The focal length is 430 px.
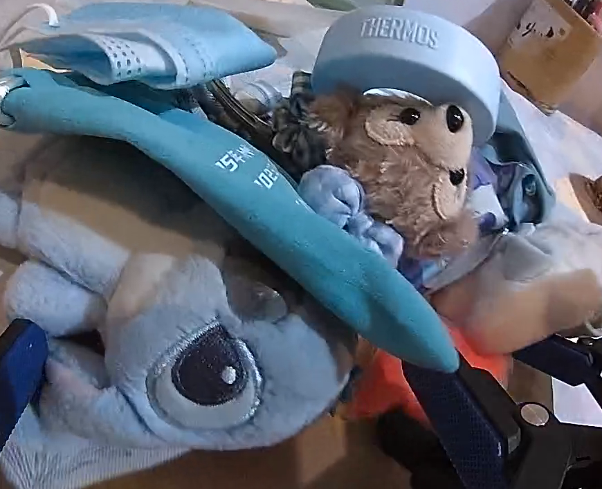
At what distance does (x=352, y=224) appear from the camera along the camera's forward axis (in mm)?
124

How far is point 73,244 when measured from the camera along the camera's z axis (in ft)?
0.299

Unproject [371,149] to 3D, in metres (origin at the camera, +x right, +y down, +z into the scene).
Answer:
(0.021, -0.027, 0.121)

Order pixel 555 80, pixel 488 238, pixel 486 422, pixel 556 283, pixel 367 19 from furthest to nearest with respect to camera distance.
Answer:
pixel 555 80
pixel 488 238
pixel 556 283
pixel 367 19
pixel 486 422

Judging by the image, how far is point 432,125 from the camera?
0.114 meters

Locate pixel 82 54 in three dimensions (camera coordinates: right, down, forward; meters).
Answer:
(-0.053, -0.047, 0.088)

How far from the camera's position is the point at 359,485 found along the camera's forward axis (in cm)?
12.8

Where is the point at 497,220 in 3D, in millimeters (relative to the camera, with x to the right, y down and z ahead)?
(80, -8, 159)

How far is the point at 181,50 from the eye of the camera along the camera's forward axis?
9.7cm

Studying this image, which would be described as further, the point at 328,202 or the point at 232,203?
the point at 328,202

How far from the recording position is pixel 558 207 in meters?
0.287

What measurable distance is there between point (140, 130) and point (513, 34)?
0.448m

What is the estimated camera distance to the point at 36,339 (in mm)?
92

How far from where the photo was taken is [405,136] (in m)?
0.117

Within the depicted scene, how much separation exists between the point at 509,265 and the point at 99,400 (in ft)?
0.452

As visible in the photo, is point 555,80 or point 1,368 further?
point 555,80

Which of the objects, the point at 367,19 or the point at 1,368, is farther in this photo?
the point at 367,19

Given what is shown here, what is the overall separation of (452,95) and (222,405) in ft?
0.336

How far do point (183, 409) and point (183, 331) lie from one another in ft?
0.061

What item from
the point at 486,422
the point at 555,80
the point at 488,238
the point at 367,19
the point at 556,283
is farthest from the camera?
the point at 555,80

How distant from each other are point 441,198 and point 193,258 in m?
0.075

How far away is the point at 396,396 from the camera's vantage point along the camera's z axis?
0.428 feet

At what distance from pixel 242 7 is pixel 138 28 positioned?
0.127 meters
